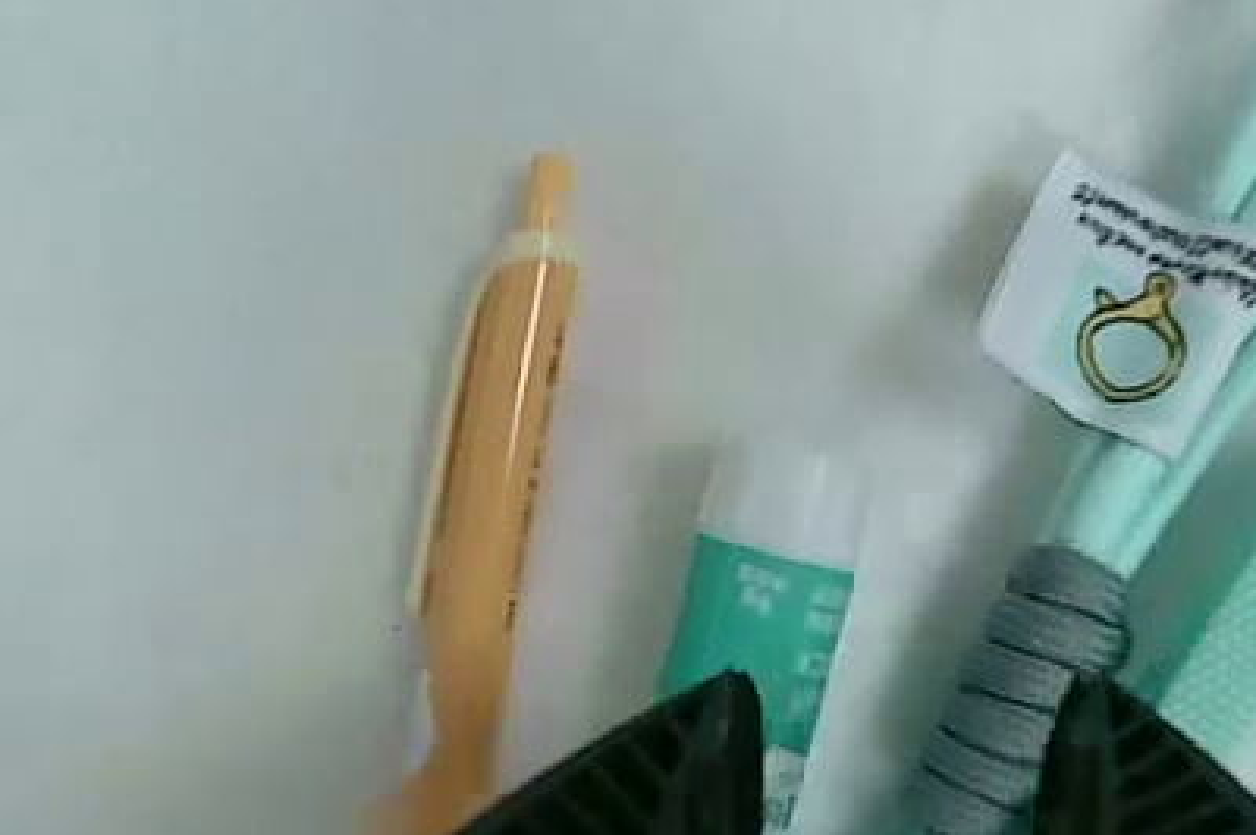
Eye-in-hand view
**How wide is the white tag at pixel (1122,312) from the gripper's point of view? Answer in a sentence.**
In reality, the white tag at pixel (1122,312) is 1.3 inches wide.

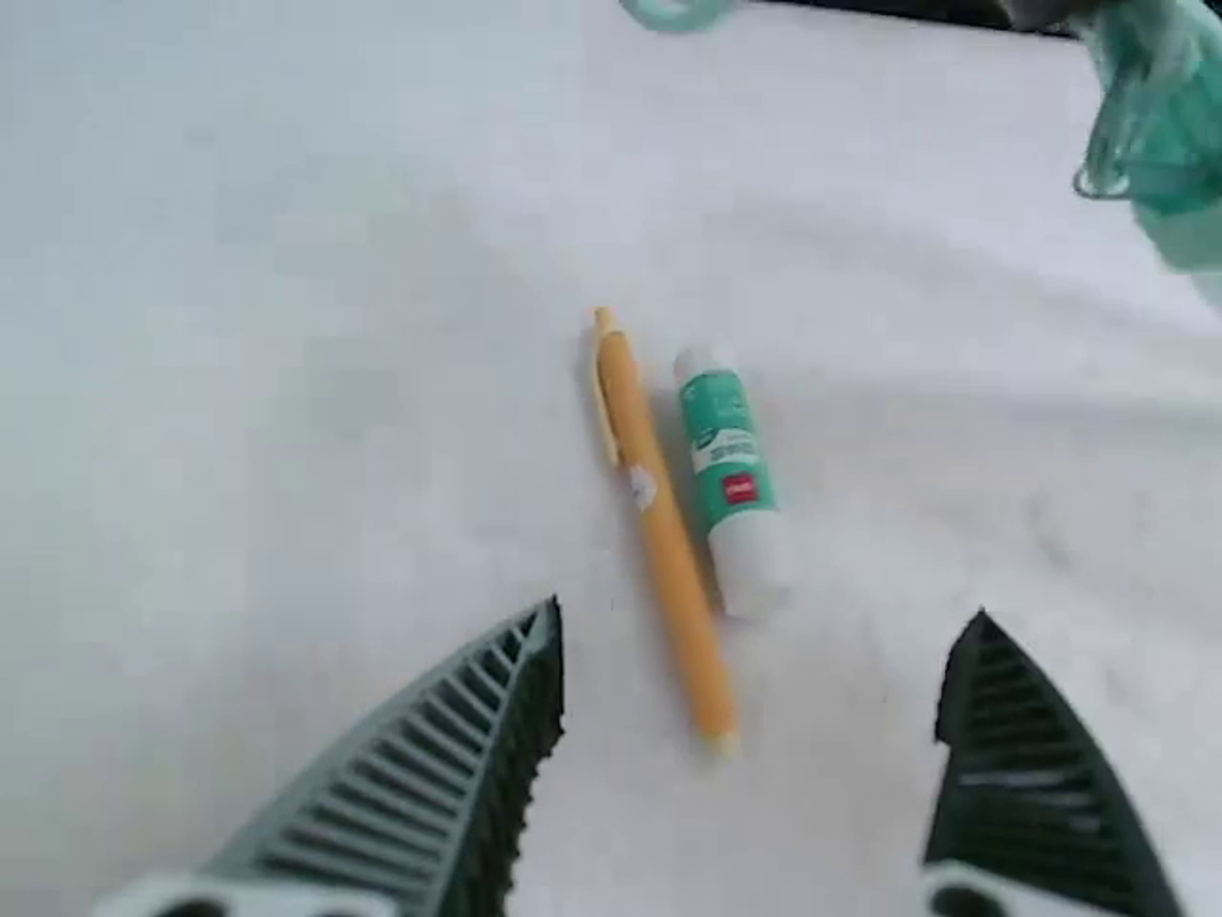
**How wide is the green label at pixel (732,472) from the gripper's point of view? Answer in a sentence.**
In reality, the green label at pixel (732,472) is 0.8 inches wide.

